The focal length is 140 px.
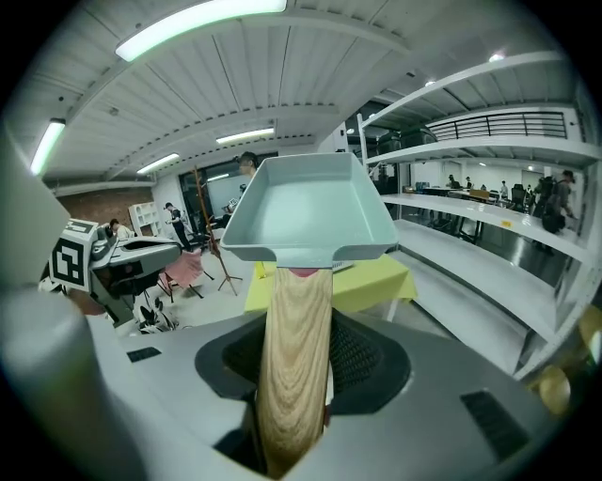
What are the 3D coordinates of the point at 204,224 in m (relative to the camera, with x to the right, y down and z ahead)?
(-2.670, -0.419, 3.355)

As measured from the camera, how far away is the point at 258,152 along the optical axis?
3.82 m

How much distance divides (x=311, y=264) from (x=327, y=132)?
14.133 feet

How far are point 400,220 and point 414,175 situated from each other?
208.35 inches

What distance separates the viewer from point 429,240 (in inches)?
42.91

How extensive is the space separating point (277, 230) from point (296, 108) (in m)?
3.14

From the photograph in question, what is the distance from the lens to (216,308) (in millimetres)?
1497

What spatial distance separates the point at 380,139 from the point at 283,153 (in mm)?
3444

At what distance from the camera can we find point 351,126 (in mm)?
4312

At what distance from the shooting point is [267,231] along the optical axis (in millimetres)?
153

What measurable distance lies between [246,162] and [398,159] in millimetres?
1598

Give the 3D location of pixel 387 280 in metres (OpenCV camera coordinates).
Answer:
(0.378, 0.186, 0.580)

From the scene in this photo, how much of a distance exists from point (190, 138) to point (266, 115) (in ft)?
6.16

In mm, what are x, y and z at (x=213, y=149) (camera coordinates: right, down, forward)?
(-2670, -2671, 3387)

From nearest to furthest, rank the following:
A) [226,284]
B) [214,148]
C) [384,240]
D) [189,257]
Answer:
[384,240] < [189,257] < [226,284] < [214,148]

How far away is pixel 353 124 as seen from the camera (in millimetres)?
4299

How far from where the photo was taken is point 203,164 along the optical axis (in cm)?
363.9

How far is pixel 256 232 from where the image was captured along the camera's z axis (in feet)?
0.50

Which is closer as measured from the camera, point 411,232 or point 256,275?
point 256,275

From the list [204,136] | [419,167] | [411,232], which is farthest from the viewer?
[419,167]

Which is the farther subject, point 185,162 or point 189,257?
point 185,162

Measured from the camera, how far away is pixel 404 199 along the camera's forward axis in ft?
3.51

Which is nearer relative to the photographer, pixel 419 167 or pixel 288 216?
pixel 288 216
